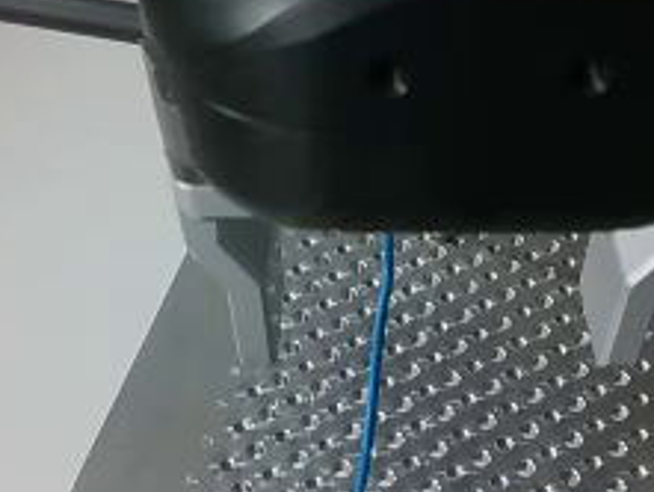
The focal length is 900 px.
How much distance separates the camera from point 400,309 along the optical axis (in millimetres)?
460

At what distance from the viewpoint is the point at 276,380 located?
0.434 metres

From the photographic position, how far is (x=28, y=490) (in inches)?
50.00

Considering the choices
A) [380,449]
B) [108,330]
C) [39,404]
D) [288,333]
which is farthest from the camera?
[108,330]

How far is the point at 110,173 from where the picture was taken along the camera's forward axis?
1.648m

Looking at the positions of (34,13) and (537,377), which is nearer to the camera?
(537,377)

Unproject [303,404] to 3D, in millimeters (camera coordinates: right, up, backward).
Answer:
(-11, -75, -421)

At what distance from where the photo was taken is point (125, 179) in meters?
1.641

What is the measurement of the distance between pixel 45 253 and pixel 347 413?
121.6 centimetres

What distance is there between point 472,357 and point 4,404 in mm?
1076

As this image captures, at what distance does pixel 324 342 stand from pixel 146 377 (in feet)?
0.286

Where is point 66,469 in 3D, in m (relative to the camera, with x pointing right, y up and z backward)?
(-0.372, -0.320, -1.295)

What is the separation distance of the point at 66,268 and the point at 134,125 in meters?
0.346

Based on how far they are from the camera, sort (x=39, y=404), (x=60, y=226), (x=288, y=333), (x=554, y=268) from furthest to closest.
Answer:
(x=60, y=226) → (x=39, y=404) → (x=554, y=268) → (x=288, y=333)

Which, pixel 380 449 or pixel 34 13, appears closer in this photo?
pixel 380 449

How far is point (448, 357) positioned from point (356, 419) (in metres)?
0.058

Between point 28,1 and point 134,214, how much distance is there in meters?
0.907

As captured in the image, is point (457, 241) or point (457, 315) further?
point (457, 241)

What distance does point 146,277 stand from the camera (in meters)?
1.511

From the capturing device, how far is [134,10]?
26.96 inches

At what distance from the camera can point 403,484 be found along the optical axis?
0.392m

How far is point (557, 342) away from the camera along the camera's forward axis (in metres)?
0.445

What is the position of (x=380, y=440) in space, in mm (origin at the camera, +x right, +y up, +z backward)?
(24, -89, -408)
